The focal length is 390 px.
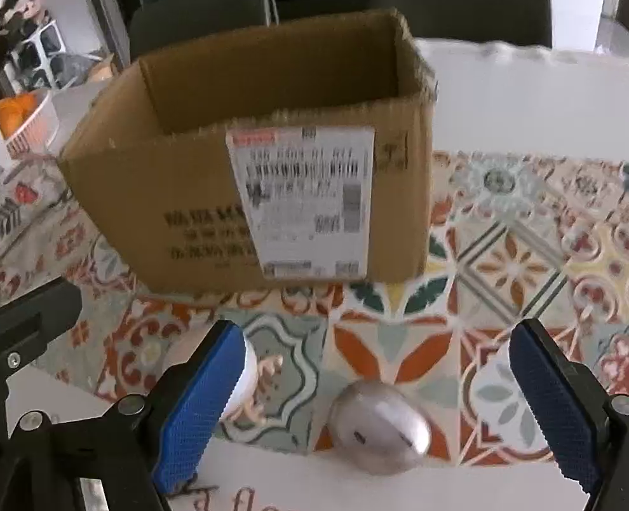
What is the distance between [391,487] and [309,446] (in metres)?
0.058

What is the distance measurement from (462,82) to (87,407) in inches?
21.98

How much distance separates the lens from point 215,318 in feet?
0.993

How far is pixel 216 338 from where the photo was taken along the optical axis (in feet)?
0.359

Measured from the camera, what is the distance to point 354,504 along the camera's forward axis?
0.203 meters

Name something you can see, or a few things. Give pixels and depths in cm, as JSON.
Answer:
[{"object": "silver mouse", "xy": [379, 427], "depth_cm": 20.4}, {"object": "mat", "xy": [626, 265], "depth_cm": 25.2}]

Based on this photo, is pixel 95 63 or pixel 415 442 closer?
pixel 415 442

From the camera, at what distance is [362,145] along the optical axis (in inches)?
7.46

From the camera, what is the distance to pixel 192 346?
25.2 cm

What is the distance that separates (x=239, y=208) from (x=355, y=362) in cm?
12.8

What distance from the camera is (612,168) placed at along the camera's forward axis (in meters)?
0.317

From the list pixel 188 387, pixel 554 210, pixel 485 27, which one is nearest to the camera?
pixel 188 387

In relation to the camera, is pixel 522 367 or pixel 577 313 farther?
pixel 577 313

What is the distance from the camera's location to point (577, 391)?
0.070 meters

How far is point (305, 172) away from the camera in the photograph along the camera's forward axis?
205mm

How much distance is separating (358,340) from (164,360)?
0.153 metres

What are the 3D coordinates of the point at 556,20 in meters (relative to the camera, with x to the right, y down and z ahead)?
(0.884, -0.883, 1.067)

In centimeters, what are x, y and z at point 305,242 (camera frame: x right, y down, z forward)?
(-0.6, -0.8, 25.3)
